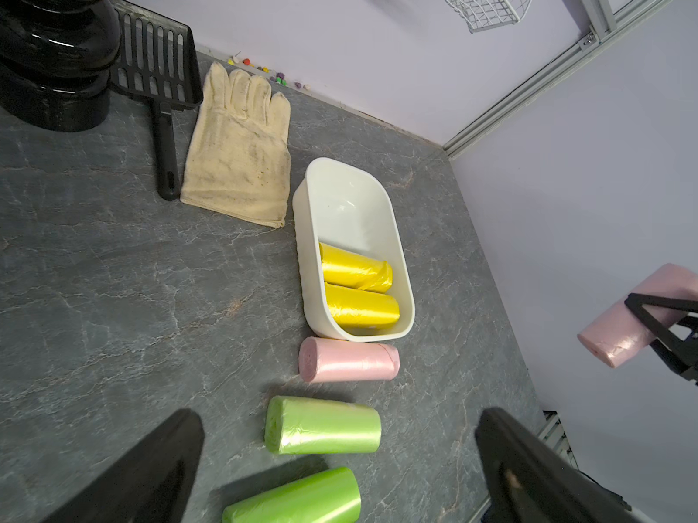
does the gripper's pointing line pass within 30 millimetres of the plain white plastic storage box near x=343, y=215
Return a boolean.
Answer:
False
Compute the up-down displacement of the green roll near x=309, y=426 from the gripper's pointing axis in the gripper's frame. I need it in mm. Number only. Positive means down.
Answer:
189
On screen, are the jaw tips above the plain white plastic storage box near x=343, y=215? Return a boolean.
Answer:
False
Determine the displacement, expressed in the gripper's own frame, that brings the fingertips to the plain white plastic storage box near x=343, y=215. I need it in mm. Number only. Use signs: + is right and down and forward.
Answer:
[18, 76, 414]
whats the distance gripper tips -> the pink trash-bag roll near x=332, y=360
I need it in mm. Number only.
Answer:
250
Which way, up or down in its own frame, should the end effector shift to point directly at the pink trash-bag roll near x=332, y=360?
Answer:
down
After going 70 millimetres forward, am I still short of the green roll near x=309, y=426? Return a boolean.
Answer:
True
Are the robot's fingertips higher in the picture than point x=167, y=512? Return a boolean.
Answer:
True
